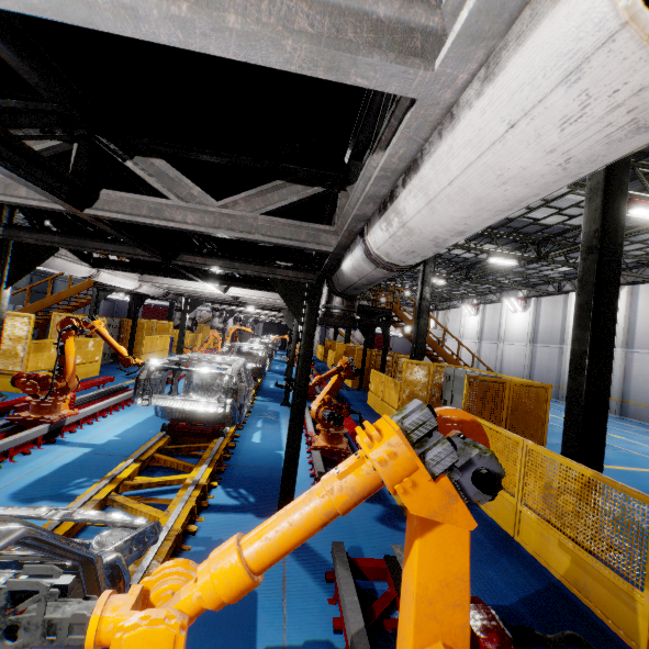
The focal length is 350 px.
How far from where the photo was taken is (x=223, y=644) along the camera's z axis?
3052mm

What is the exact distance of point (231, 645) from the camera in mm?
3050

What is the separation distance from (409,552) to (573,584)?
13.9ft

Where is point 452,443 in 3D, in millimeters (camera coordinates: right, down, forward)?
(492, 451, 1335)

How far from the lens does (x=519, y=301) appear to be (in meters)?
31.1

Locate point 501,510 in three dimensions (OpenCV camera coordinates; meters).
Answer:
(2.90, 3.03, 5.73)

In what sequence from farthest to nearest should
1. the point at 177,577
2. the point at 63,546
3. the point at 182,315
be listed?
the point at 182,315 > the point at 63,546 > the point at 177,577

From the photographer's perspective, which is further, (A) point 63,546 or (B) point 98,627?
(A) point 63,546

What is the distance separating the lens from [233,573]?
122cm

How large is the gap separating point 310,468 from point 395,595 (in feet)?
12.1

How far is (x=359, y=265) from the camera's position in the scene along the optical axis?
2776mm

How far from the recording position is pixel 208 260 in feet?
15.5

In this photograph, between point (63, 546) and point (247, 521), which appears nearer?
point (63, 546)

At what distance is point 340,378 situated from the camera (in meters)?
7.91

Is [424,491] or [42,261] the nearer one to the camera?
[424,491]

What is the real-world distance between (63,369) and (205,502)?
4.13 meters

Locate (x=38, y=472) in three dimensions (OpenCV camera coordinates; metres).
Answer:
(-4.48, 2.32, 5.68)

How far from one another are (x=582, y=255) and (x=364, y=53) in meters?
6.61

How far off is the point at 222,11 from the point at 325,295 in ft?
12.9

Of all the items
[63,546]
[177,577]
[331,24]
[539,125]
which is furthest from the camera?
[63,546]

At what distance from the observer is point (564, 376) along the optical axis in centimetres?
2478

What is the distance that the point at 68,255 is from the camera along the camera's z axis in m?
5.81

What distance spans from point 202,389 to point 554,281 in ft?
91.9
